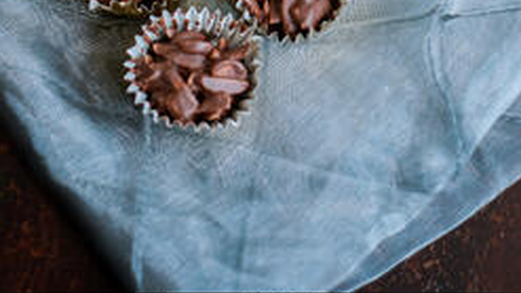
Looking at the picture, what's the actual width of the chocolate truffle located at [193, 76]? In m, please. 0.037
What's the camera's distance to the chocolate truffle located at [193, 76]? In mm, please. 670
